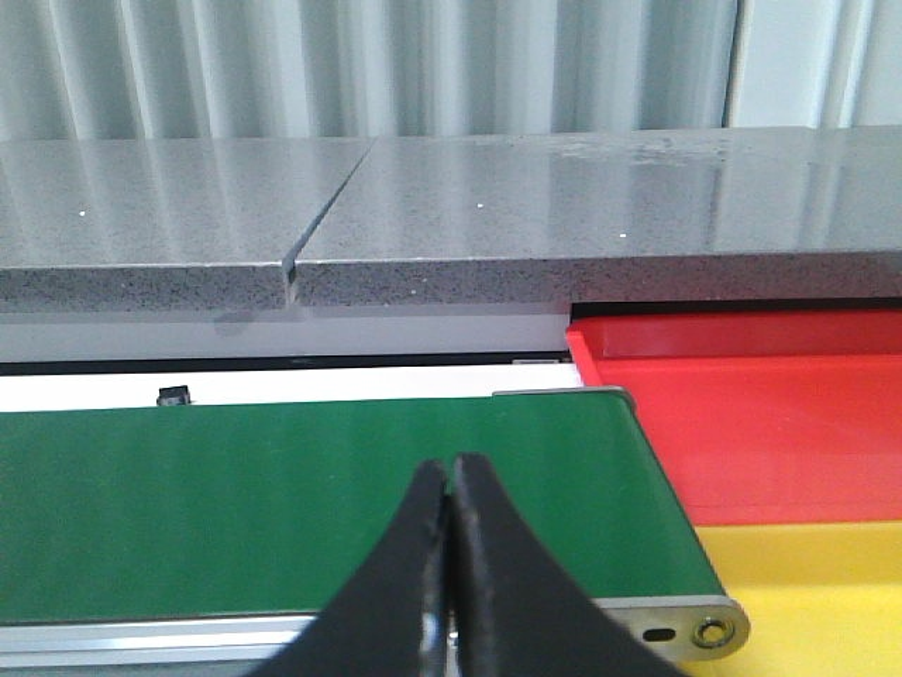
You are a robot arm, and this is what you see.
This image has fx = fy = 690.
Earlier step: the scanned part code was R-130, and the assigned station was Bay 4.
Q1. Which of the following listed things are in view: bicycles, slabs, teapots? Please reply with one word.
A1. Slabs

Q2. Give the straight-line distance between the yellow tray located at (x=818, y=594) and the tool tip. Give it in centimeters. Reply in plain English.
A2. Looks like 29.8 centimetres.

Q3. How far laterally do the gripper fingers have to travel to be aligned with the green belt located at (x=283, y=494) (centimeters)? Reply in plain English.
A3. Probably 7.8 centimetres left.

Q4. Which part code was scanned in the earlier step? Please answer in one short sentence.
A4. The scanned part code was R-130.

Q5. Project the fingertip-to-red tray located at (x=761, y=409) vector onto the approach axis: how long is it (centimeters)? Reply in plain English.
A5. Around 34.3 centimetres to go.

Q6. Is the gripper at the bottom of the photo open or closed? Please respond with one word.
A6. Closed

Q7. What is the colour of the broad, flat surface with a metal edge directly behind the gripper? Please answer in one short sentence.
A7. The surface is green.

